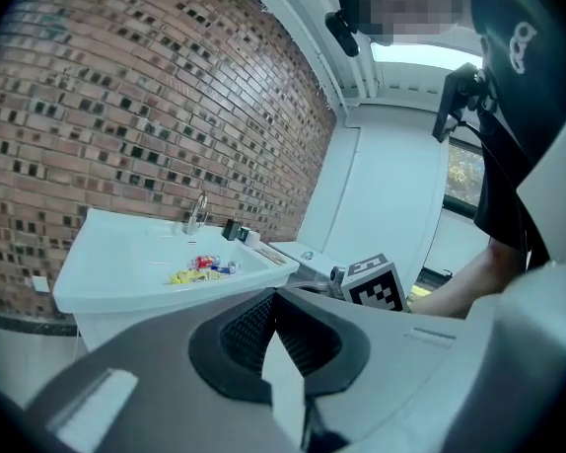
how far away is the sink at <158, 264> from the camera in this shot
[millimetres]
About 521 millimetres.
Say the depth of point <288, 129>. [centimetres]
Depth: 110.7 centimetres.
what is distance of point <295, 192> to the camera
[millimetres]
I'd say 1526 millimetres.
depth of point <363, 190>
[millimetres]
Estimated at 1505 millimetres.
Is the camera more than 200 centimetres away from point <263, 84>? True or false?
False
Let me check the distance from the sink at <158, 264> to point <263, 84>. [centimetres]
Approximately 122.8 centimetres.
